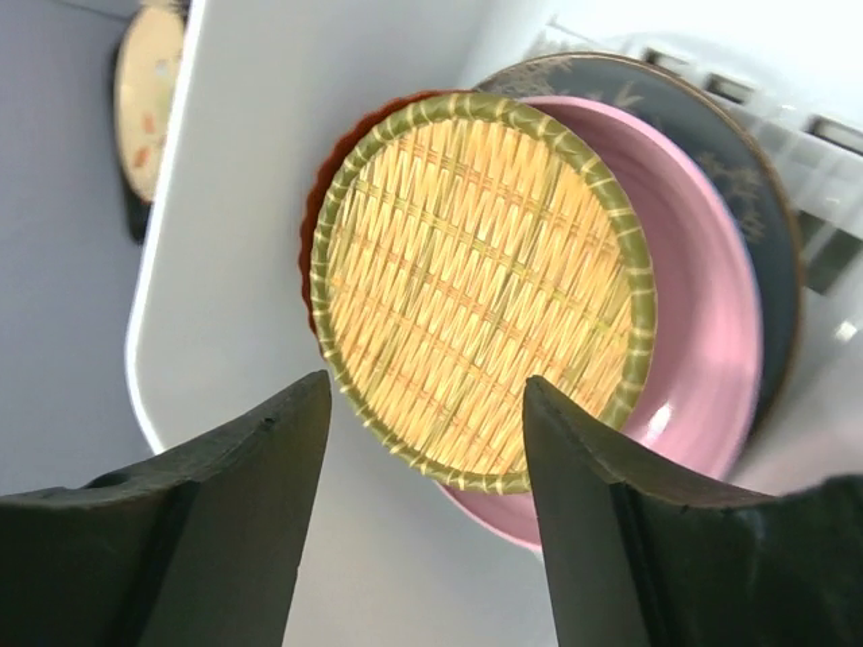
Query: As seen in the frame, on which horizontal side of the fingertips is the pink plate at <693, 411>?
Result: Right
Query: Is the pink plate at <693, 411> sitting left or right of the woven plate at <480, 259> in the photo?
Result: Right
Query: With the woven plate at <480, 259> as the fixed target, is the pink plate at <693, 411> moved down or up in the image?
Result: Up
